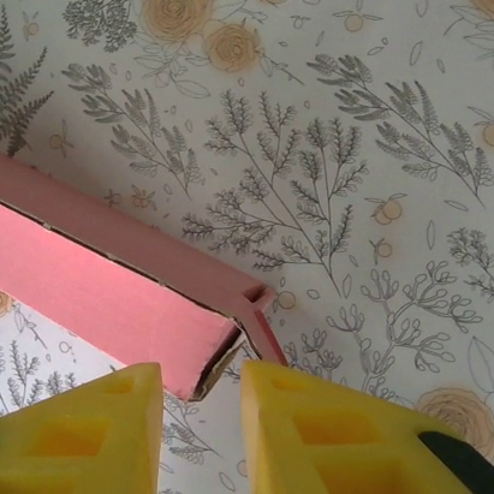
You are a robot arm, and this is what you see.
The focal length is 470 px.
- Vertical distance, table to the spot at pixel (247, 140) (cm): 0.0
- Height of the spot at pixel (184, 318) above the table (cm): 13.5
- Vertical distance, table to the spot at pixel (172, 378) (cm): 13.1
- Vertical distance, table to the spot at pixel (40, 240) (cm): 13.5
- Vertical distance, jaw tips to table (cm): 15.6
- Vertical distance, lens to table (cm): 25.0
